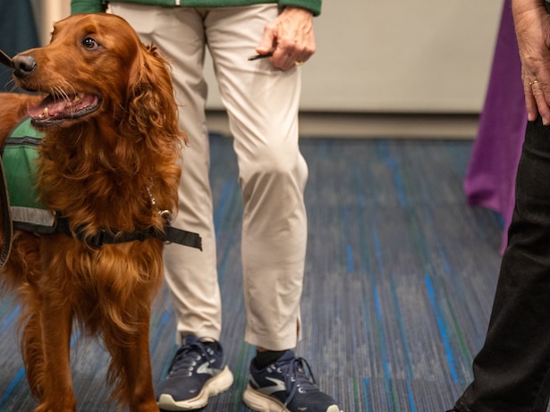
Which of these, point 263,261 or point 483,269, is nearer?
point 263,261

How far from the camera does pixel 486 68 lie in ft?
17.2

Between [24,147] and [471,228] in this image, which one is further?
[471,228]

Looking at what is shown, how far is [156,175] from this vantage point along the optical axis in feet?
5.92

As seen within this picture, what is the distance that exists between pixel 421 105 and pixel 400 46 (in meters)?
0.38

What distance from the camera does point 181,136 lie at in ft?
6.04

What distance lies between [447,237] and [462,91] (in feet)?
6.17

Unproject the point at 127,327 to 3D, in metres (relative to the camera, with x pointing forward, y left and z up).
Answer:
(1.86, 0.30, -0.25)

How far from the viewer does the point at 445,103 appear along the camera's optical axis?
17.4 feet

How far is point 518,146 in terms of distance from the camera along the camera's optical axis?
344 cm

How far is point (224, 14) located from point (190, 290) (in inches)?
26.1

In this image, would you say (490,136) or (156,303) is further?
(490,136)

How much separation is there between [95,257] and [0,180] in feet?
0.78

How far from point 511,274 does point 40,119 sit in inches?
36.6

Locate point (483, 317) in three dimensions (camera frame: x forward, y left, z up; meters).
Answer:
(2.79, -0.63, -0.34)

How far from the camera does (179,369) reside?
215 cm

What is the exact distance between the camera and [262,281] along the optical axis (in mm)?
2045

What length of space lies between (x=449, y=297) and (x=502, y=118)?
1.26m

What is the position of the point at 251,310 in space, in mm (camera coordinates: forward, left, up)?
(2087, 54, -240)

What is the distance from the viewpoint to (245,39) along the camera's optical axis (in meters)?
1.98

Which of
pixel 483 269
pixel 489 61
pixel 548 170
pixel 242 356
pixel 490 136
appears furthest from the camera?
pixel 489 61

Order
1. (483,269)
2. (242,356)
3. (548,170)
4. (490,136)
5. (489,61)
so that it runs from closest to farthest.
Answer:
1. (548,170)
2. (242,356)
3. (483,269)
4. (490,136)
5. (489,61)

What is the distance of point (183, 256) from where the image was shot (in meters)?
2.16
